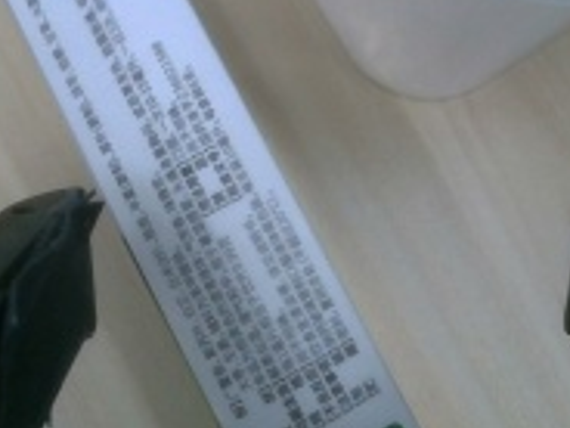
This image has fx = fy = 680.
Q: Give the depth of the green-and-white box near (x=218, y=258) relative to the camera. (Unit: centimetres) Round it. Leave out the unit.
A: 11
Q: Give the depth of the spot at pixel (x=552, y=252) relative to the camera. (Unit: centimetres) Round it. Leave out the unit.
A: 21
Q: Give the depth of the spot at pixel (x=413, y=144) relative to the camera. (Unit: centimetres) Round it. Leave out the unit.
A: 21
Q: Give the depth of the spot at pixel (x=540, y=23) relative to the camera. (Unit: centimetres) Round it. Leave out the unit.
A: 20
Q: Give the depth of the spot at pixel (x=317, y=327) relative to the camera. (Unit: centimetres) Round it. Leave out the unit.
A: 11
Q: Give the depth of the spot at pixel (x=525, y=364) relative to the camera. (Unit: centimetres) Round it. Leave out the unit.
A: 21
